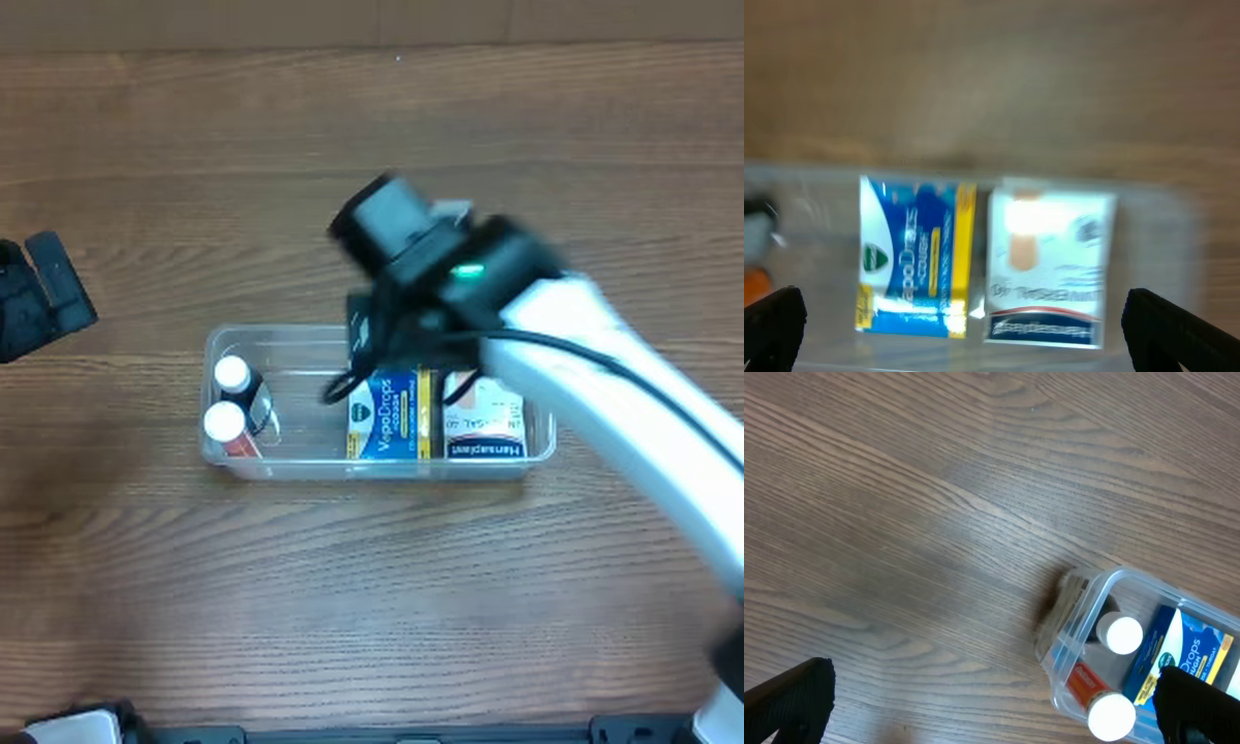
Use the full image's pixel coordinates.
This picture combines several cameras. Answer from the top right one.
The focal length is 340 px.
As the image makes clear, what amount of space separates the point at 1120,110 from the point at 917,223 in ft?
0.556

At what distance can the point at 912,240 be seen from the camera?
8.70 inches

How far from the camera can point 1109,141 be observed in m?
0.259

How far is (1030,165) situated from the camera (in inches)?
10.09

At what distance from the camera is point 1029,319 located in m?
0.225

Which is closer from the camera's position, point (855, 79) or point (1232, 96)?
point (855, 79)

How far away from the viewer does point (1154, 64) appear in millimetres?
255

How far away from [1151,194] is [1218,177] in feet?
0.167

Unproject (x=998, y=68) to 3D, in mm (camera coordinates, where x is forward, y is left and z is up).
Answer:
(248, -4, 86)

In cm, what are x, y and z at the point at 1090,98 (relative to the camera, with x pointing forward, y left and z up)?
(25.4, -7.2, 6.4)

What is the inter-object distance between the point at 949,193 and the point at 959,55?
10.4cm

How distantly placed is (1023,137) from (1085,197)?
0.219 ft

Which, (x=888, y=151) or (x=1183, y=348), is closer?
(x=1183, y=348)

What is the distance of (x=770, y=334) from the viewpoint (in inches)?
2.98

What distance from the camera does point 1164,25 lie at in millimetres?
253

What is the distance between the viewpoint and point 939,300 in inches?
8.92

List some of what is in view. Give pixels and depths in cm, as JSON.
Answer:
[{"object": "white box", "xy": [1050, 264], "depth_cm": 22.1}]
